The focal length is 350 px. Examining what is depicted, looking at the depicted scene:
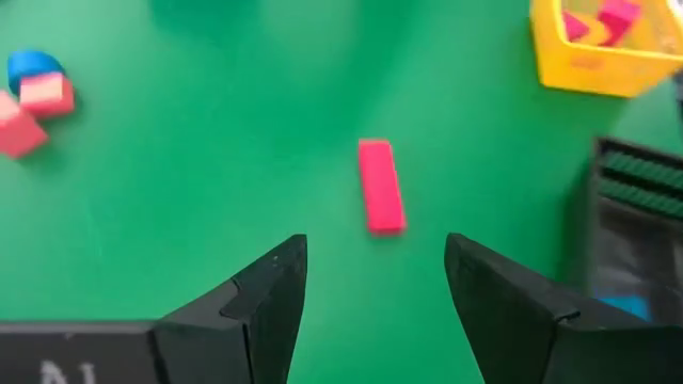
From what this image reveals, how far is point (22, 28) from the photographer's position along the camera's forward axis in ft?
1.125

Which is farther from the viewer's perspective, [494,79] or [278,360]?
[494,79]

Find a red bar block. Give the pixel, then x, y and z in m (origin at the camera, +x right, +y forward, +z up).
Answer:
(380,187), at (0.027, 0.262, 0.006)

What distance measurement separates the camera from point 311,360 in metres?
0.215

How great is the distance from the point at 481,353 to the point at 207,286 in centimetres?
19.7

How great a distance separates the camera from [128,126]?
0.960ft

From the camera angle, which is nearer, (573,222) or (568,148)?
(573,222)

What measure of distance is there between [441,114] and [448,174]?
0.211 feet

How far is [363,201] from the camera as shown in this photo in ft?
0.889

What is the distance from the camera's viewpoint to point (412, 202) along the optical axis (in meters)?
0.273

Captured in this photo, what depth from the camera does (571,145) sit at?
31.0cm

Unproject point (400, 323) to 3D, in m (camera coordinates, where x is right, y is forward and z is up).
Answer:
(0.037, 0.228, -0.085)

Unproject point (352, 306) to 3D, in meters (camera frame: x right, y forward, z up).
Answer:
(0.006, 0.232, -0.075)

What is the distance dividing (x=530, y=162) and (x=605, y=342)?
0.928 ft

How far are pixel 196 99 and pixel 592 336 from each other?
0.329 meters

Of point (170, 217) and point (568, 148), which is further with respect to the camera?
point (568, 148)

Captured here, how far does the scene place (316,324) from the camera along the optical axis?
0.739 feet

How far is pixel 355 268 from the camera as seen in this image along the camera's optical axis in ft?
0.804
